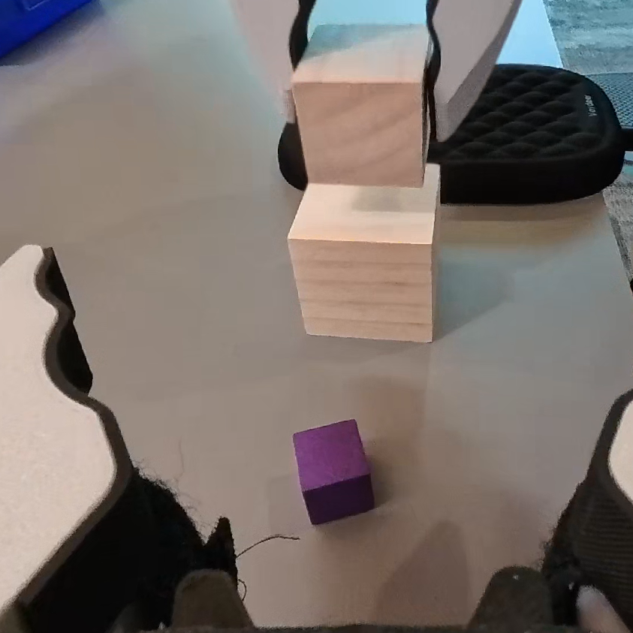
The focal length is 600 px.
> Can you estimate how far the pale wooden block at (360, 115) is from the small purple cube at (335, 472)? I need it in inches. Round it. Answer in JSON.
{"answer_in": 4}
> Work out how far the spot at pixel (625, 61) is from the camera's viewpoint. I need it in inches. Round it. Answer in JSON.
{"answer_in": 71}
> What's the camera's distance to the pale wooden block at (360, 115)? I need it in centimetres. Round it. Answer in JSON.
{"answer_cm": 18}
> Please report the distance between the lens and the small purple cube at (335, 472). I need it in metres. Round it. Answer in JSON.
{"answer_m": 0.18}
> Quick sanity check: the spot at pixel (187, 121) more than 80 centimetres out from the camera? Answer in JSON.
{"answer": false}
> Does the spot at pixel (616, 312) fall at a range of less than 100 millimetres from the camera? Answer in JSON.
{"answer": false}
